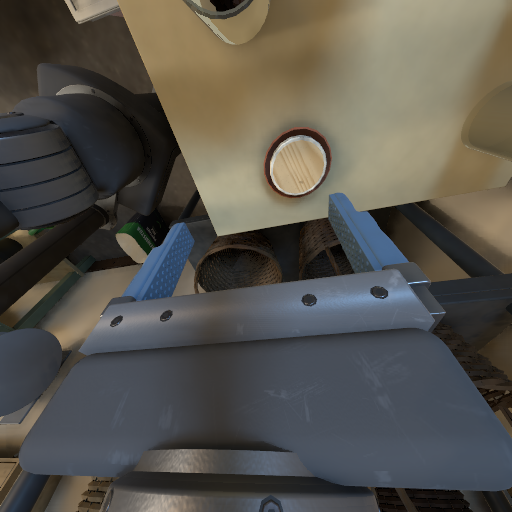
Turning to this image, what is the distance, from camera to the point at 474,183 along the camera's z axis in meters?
0.331

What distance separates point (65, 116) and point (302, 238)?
67.0 centimetres

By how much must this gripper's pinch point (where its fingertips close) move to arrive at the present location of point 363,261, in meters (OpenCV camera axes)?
(0.051, 0.030, -0.061)

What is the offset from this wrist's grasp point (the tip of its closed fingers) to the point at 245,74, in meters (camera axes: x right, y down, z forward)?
(-0.013, -0.202, 0.095)

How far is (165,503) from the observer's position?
3.1cm

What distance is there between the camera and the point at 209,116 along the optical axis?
27.7 cm

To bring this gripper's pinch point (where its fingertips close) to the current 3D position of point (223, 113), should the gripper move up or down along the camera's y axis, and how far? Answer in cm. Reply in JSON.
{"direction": "up", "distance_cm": 17.2}

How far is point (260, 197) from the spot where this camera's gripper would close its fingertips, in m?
0.218

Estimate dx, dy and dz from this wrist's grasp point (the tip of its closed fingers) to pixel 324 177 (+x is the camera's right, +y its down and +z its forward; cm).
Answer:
(11.0, -9.7, 15.9)

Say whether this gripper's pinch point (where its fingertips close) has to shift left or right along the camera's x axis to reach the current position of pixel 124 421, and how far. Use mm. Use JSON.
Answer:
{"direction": "left", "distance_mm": 31}

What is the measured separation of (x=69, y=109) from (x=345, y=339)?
1.388 ft

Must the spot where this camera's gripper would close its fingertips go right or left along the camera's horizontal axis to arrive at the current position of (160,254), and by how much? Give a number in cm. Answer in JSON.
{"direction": "left", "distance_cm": 6.0}

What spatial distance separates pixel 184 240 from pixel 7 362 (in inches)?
51.15

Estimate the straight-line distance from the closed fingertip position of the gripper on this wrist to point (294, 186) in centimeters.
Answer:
18.8

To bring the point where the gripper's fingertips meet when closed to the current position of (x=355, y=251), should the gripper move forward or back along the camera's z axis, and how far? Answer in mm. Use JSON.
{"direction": "back", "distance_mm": 54}

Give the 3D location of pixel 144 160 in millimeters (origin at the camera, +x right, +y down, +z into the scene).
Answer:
(-225, -192, 394)

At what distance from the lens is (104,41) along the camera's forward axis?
874mm

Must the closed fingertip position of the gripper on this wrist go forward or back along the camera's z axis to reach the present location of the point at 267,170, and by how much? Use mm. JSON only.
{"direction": "forward", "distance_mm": 156}

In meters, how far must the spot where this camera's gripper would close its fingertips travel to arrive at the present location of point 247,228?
0.250

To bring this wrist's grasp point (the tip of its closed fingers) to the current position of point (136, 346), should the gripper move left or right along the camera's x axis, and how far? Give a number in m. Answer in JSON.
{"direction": "left", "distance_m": 0.038}
